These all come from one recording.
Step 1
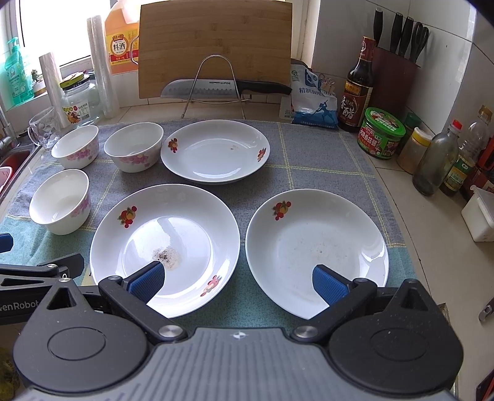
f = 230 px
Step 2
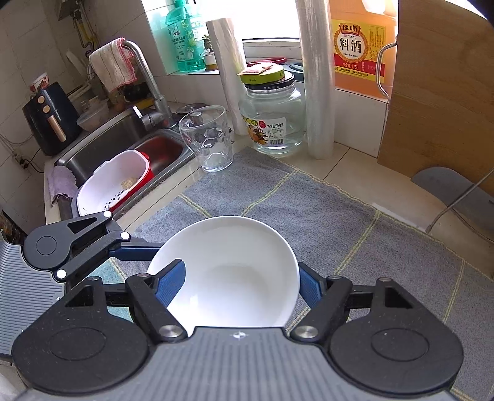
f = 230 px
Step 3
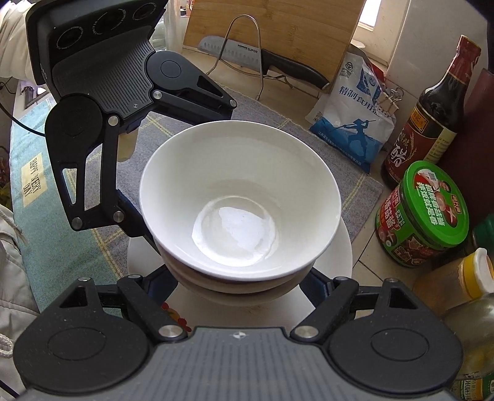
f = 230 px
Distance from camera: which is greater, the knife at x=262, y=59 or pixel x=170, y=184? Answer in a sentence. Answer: Depth comparison of the knife at x=262, y=59 and pixel x=170, y=184: the farther is the knife at x=262, y=59.
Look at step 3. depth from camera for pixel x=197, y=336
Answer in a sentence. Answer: From the look of it, pixel x=197, y=336 is 5.3 cm from the camera.
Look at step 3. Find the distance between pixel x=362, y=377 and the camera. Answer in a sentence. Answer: The distance from the camera to pixel x=362, y=377 is 3.5 cm.
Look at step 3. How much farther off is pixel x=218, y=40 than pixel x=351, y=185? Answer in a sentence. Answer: The distance from the camera to pixel x=218, y=40 exceeds that to pixel x=351, y=185 by 8.6 cm.
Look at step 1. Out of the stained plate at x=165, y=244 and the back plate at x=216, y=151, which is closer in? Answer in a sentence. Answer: Looking at the stained plate at x=165, y=244 and the back plate at x=216, y=151, the camera sits closer to the stained plate.
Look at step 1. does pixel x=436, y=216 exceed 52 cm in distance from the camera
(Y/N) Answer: N
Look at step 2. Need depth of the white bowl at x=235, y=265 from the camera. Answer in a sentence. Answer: The depth at the white bowl at x=235, y=265 is 15.9 cm.
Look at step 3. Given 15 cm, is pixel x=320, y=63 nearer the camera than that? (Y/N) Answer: N
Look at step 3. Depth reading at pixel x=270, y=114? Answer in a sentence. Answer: The camera sees pixel x=270, y=114 at a depth of 34.8 cm.
